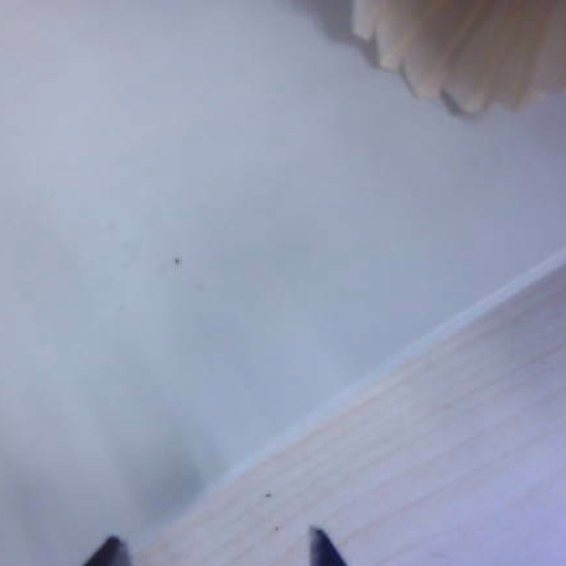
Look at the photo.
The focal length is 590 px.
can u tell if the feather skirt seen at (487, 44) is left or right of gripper Right, judging by the image.
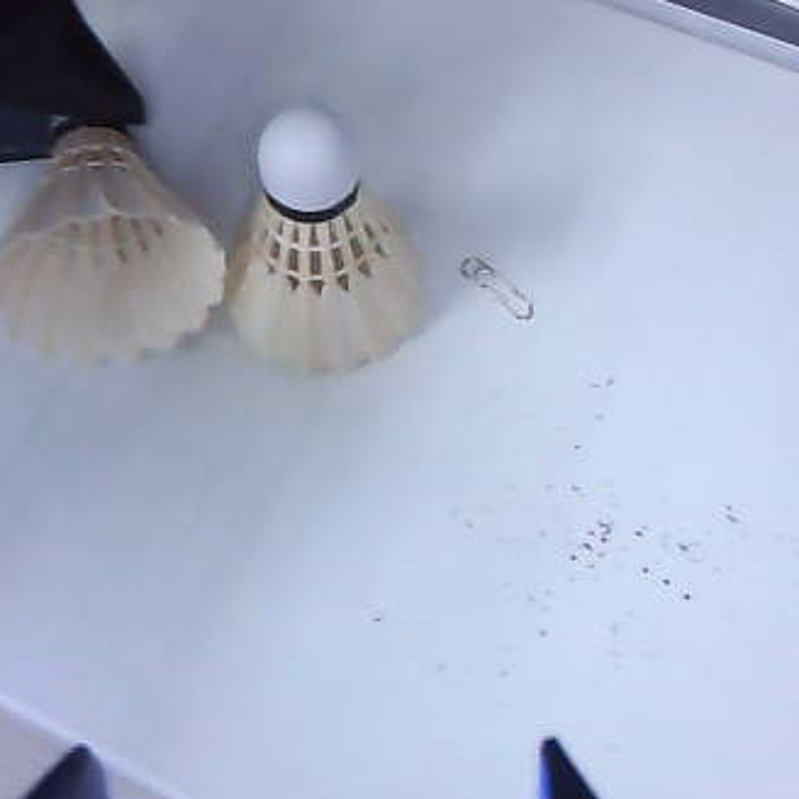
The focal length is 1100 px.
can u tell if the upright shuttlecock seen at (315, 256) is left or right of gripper Left, judging by the image.
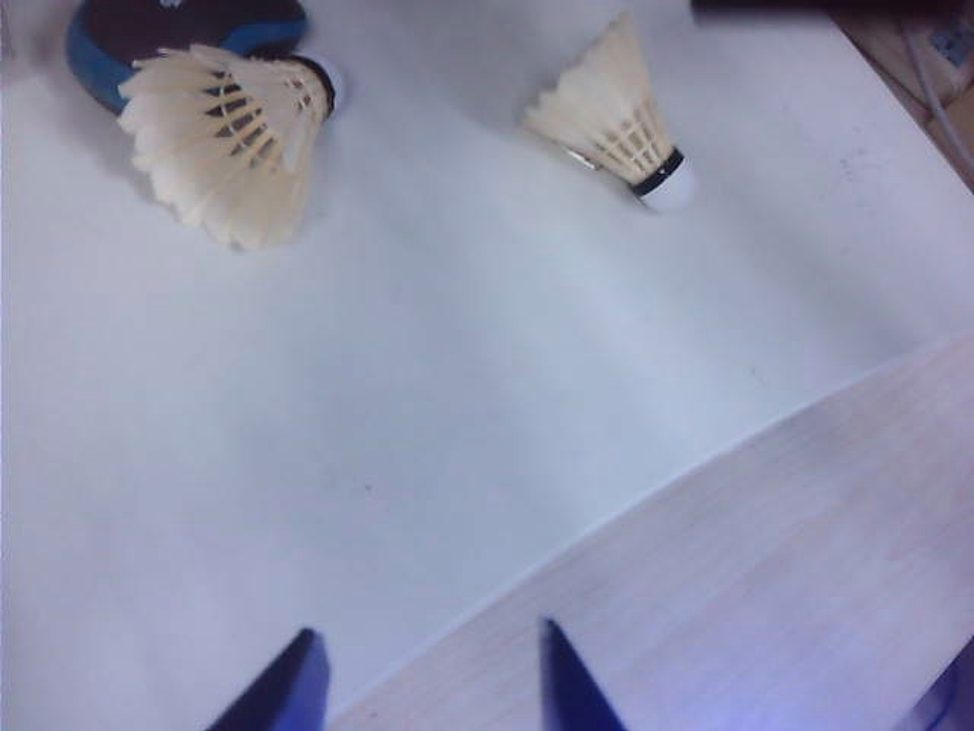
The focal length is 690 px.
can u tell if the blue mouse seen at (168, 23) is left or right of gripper Left, judging by the image.
